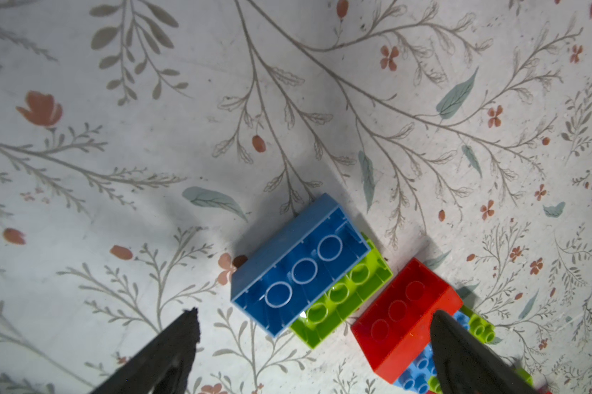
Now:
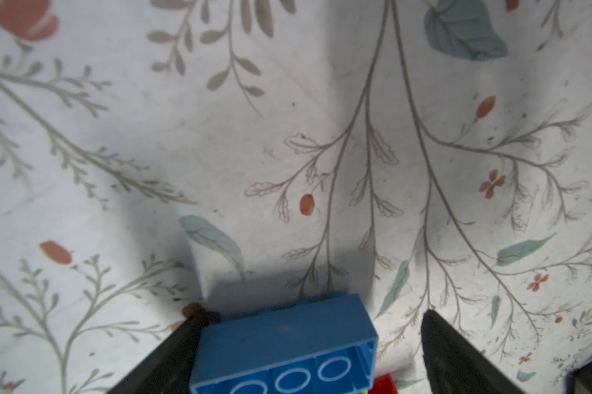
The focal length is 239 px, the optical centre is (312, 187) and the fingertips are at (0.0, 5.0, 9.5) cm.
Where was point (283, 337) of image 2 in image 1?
[282, 242]
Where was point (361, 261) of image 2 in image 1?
[325, 167]
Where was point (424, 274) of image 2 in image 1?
[384, 155]
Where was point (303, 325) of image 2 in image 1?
[293, 228]
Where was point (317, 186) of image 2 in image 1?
[257, 126]
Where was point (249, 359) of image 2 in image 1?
[261, 265]
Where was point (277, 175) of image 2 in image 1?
[226, 132]
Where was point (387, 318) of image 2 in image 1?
[378, 207]
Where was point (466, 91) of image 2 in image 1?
[320, 4]
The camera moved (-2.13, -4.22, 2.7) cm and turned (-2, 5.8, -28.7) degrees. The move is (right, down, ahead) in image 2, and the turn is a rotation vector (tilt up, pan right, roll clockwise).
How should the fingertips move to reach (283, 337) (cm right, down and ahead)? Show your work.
Same point in image 1: (282, 242)
Lens distortion: small
With the camera's turn undone = (282, 242) rotated by (2, -5.8, 28.7) degrees = (237, 207)
Shift in y = 207 - 337 = -130 px
Pixels from centre = 207 - 187 = 20 px
Depth = (focal length * move down - pixels from centre * move ahead) / shift = (239 * (-4.22) - 20 * 2.7) / (-130) = (-1008.58 - 54) / (-130) = -1062.58 / (-130) = 8.2 cm
Right of the camera: about -1.0 cm
Down from the camera: about 4.8 cm
From the fingertips = (right, down, depth) - fingertips = (-1.0, 4.8, 8.2) - (0.0, 5.0, 9.5) = (-1.0, -0.2, -1.3) cm
Between the fingers? yes
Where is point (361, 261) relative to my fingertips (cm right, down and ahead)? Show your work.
Same point in image 1: (325, 167)
Lens distortion: small
With the camera's turn undone = (325, 167) rotated by (2, -5.8, 28.7) degrees = (312, 162)
Shift in y = 162 - 261 = -99 px
Pixels from centre = 162 - 187 = -25 px
Depth = (focal length * move down - pixels from centre * move ahead) / shift = (239 * (-4.22) - (-25) * 2.7) / (-99) = (-1008.58 - (-67.5)) / (-99) = -941.08 / (-99) = 9.5 cm
Right of the camera: about 2.0 cm
Down from the camera: about 2.7 cm
From the fingertips = (right, down, depth) - fingertips = (2.0, 2.7, 9.5) - (0.0, 5.0, 9.5) = (2.0, -2.3, 0.0) cm
Between the fingers? no
